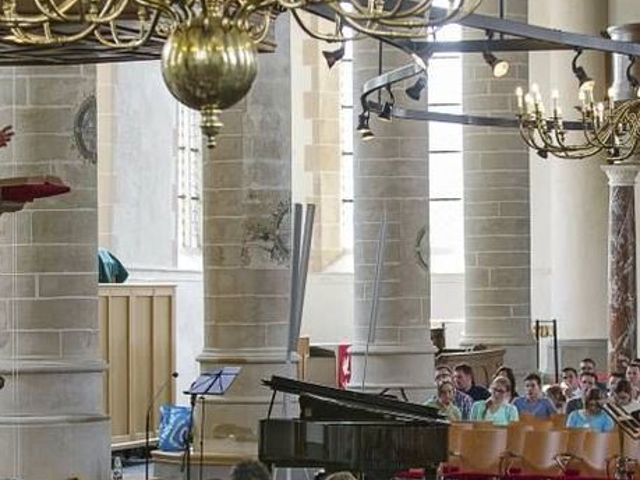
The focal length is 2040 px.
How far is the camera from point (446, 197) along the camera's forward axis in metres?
32.4

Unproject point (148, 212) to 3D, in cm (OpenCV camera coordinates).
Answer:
(-236, -37, 2811)

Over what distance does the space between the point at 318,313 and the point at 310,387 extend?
1732 centimetres

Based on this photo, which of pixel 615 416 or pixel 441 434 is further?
pixel 615 416

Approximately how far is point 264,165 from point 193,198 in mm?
13821

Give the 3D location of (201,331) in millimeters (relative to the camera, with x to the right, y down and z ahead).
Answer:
(-1723, 1328, 29650)

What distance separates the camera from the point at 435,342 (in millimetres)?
27919

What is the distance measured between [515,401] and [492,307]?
16.6 feet

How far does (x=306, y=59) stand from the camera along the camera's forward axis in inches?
1270

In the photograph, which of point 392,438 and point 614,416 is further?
point 614,416

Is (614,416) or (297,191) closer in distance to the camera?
(614,416)

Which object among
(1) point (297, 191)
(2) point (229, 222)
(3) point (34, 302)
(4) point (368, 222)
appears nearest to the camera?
(3) point (34, 302)

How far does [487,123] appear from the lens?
47.4 ft

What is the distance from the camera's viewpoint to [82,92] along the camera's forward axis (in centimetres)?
1420

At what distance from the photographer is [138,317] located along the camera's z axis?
24848mm

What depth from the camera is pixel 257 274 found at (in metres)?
16.7

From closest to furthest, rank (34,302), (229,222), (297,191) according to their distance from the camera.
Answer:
1. (34,302)
2. (229,222)
3. (297,191)

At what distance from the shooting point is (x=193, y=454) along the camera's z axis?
16.7m

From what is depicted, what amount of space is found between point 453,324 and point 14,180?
834 inches

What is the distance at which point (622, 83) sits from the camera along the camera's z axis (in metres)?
23.8

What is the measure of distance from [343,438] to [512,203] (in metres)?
10.9

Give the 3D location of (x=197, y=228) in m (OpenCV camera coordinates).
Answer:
(-1.84, -0.18, 30.59)

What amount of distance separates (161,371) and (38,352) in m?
11.4
